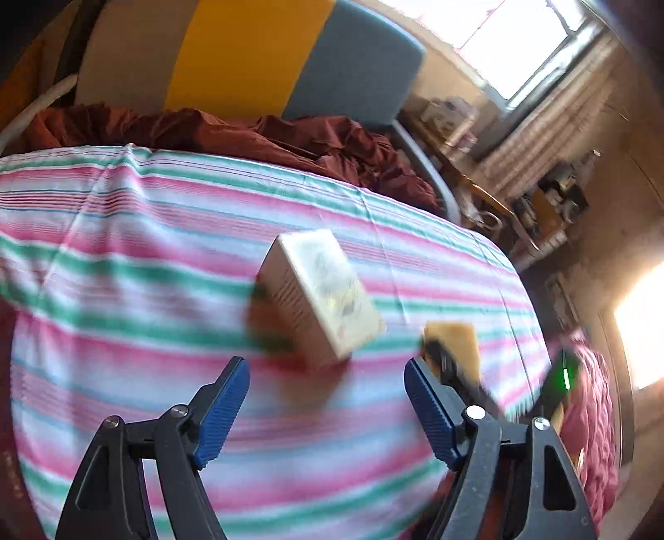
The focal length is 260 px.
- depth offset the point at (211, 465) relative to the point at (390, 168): -42.8 cm
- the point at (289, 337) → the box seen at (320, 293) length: 4.9 cm
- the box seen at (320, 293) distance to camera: 17.3 cm
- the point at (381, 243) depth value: 31.8 cm
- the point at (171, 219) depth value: 19.4 cm
